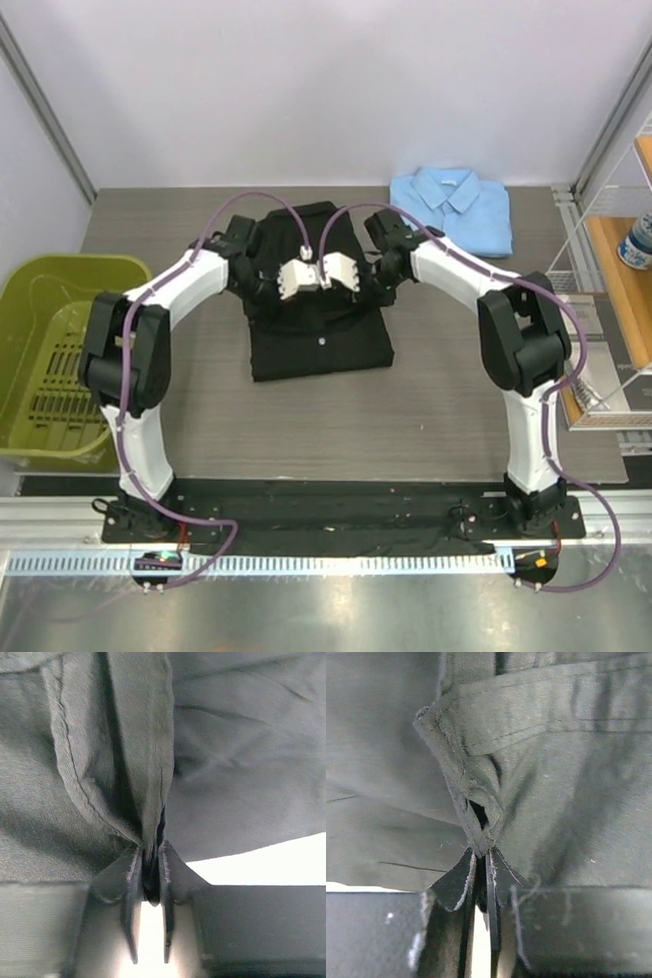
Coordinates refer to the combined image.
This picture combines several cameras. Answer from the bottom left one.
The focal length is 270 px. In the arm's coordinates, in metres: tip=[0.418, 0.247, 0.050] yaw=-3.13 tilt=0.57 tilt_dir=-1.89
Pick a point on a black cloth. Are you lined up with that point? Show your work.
Black cloth: at (121, 740)
Spot straight below the gripper: (150, 846)
Offset right in the picture ≈ -0.013 m
Offset up in the picture ≈ 0.056 m
Picture right, in the arm's axes = (cos(yaw), sin(yaw)) = (cos(-3.13), sin(-3.13)) = (-1.000, -0.012)
Picture up, in the arm's axes = (-sin(yaw), cos(yaw)) = (0.012, -1.000)
Move = offset right × picture right + offset up × picture up = -0.013 × (-1.000, -0.012) + 0.056 × (0.012, -1.000) = (0.014, -0.056) m
New position = tip + move = (0.418, 0.247) + (0.014, -0.056) = (0.432, 0.191) m
Length of the move = √(0.014² + (-0.056)²) = 0.058 m
Lined up (within 0.02 m)? 0.058 ≥ 0.02, so no
